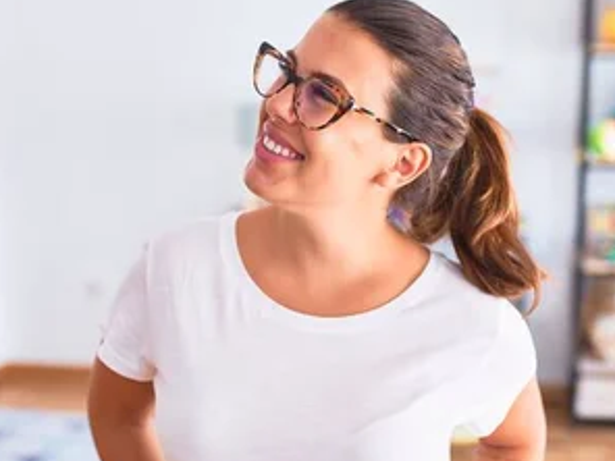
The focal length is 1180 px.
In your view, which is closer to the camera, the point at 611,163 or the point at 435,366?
the point at 435,366

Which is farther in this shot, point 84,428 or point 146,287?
point 84,428

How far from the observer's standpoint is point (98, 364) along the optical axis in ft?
4.04

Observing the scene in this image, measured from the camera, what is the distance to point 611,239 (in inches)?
182

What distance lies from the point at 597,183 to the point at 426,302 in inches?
147

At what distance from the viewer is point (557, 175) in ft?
15.3

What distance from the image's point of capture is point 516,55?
183 inches

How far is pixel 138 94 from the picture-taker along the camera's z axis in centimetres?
491

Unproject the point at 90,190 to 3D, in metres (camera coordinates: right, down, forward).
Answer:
(-0.91, -0.17, 5.01)

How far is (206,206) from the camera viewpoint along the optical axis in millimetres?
4923

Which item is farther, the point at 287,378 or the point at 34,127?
the point at 34,127

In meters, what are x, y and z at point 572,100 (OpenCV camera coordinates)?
(1.05, -0.52, 4.63)

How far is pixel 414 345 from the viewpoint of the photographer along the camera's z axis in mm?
1083

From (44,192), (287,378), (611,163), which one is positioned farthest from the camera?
(44,192)

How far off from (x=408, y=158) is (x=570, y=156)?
3.63 m

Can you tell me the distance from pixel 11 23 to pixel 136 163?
0.78 metres

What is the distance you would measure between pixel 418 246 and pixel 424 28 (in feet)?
0.75

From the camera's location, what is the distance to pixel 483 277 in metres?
1.15

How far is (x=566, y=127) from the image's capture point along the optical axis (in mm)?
4645

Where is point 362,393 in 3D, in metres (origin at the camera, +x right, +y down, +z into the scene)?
(0.05, 0.15, 1.06)

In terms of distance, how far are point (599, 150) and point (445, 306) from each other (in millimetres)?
3334

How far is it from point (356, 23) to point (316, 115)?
0.10m

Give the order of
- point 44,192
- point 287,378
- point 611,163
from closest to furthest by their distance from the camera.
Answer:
1. point 287,378
2. point 611,163
3. point 44,192
